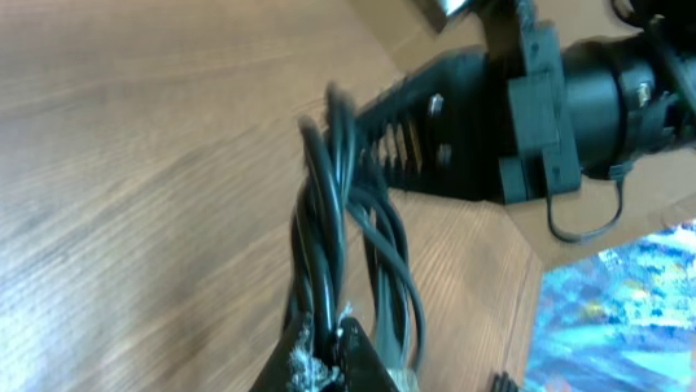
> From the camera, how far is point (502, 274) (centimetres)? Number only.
80.4
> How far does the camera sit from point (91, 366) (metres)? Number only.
0.302
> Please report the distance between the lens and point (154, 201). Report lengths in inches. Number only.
15.6
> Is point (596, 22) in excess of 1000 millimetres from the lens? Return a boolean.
False
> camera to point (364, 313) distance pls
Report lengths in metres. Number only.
0.516
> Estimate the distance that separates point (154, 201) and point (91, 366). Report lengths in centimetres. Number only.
15.2
